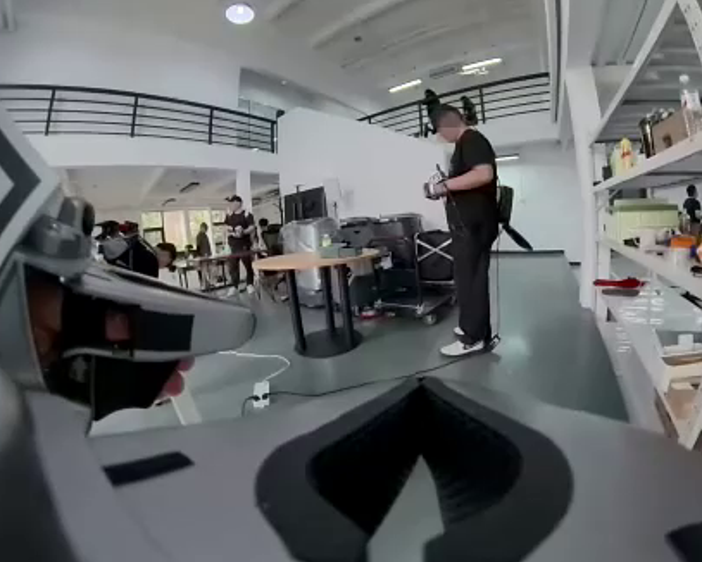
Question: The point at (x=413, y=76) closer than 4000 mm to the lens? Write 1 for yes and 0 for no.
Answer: 0

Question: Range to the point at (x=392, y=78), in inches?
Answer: The point at (x=392, y=78) sits about 254.3 in away.

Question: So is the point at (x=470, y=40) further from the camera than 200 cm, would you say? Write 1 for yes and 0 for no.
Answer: 1

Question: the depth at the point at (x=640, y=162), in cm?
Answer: 58.2 cm from the camera.

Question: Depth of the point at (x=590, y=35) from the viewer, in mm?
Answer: 857 mm.

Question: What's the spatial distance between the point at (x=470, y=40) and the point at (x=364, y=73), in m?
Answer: 3.119 m or so.

